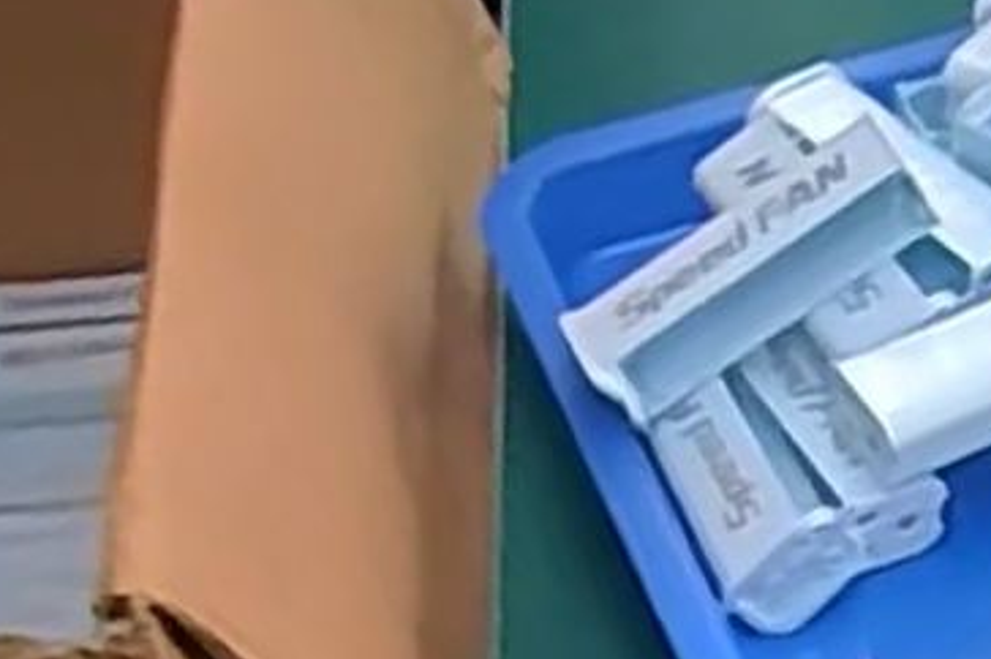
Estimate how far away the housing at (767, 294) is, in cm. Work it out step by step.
Endpoints: (589, 383), (906, 167)
Actual size ≈ 10.3 cm
Apparent size = √((906 − 589)² + (383 − 167)²) = 384 px
Focal length ≈ 2170 px
Distance = focal length × actual size / apparent size = 2170 × 10.3 / 384 = 58.2 cm
